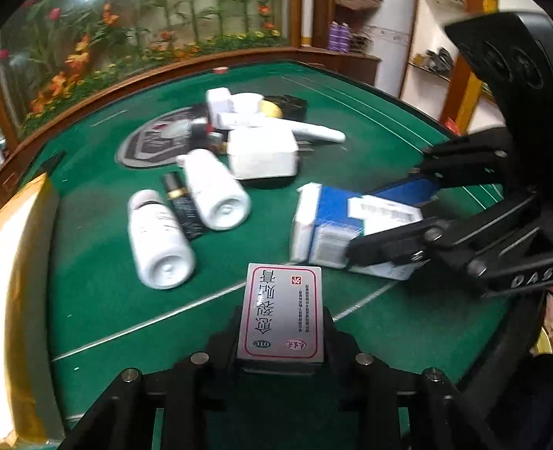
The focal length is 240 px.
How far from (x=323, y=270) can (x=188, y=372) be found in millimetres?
108

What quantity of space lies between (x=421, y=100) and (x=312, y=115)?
1257mm

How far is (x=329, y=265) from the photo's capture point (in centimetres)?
14.5

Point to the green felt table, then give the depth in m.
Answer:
(102,293), 0.135 m

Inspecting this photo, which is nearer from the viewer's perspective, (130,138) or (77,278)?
(77,278)

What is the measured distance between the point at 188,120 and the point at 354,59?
1.450m

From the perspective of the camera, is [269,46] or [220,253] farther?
[269,46]

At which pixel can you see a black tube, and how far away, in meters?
[180, 204], 0.168 meters

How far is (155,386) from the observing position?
0.193 ft

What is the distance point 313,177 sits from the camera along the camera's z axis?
0.711 feet

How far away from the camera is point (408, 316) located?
127mm

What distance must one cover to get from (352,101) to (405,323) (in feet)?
1.289

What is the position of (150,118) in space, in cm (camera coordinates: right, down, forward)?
(-22.7, -20.0, 35.8)

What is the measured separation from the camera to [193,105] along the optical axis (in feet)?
1.189

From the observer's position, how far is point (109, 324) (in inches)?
4.75

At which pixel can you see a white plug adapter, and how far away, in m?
(262, 154), 0.170 m

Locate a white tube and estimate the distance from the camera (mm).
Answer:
(310, 128), 231 mm

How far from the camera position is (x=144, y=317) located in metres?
0.126

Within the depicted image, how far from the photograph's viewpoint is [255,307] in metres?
0.093

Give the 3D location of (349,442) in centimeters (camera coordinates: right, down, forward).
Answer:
(3.8, 10.9, 7.8)
